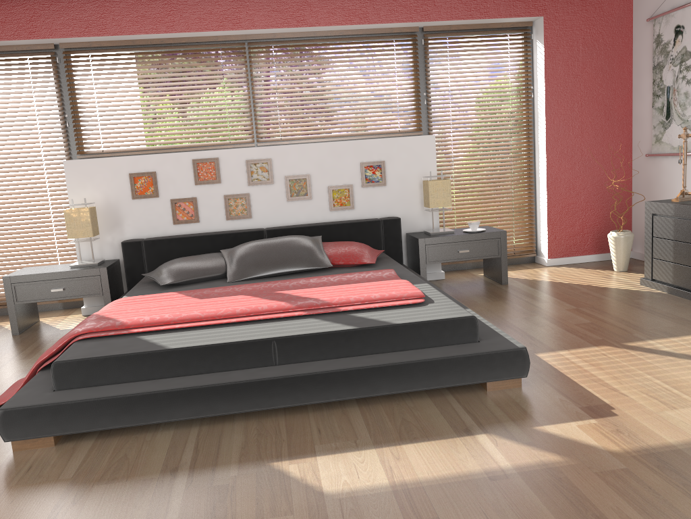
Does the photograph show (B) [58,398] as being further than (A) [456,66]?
No

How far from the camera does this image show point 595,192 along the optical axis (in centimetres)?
525

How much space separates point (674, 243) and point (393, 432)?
8.93ft

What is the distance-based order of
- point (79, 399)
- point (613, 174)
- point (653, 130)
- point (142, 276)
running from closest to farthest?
point (79, 399) < point (142, 276) < point (653, 130) < point (613, 174)

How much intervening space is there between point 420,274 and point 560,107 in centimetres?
196

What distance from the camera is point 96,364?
2504mm

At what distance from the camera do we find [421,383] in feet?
8.38

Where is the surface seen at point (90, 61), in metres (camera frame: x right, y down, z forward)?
(-2.00, -1.55, 4.69)

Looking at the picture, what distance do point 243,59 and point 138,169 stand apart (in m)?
1.25

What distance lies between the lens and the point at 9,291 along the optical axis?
165 inches

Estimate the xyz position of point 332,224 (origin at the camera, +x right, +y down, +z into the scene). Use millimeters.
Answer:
(-103, -277, 4686)

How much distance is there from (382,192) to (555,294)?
1.57 metres

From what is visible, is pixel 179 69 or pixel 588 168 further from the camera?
pixel 588 168

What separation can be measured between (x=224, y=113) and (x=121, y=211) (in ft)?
3.75

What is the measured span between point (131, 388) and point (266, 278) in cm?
162

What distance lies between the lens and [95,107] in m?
4.75

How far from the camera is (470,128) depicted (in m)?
5.26

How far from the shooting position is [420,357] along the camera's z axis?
8.46 ft

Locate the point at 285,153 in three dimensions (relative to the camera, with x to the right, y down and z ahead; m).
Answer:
(-0.48, -0.84, 4.74)

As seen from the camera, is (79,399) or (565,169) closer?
(79,399)

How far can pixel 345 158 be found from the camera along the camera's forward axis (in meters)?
4.81

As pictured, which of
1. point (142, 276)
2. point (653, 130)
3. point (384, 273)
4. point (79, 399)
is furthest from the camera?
point (653, 130)

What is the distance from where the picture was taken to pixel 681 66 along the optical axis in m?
4.52
